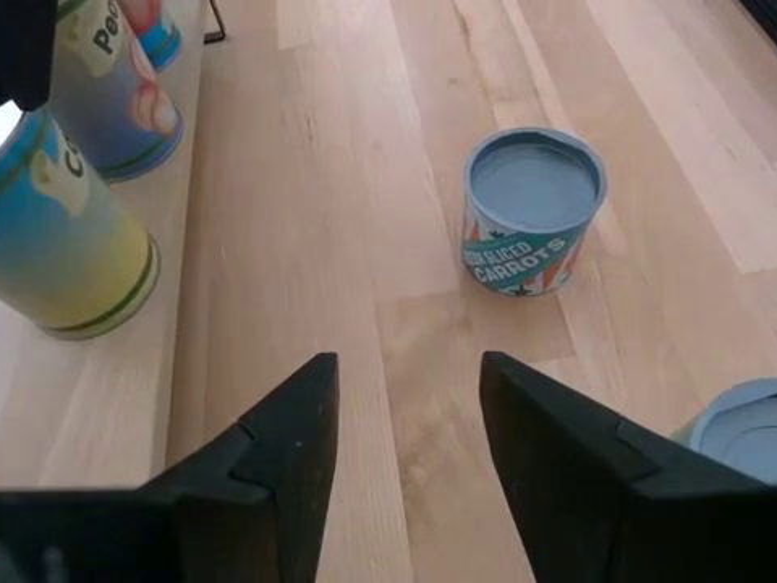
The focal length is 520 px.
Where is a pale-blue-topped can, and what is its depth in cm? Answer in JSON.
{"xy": [536, 177], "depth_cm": 25.4}
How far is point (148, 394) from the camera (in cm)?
22.4
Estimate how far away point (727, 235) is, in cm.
28.2
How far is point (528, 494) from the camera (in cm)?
8.3
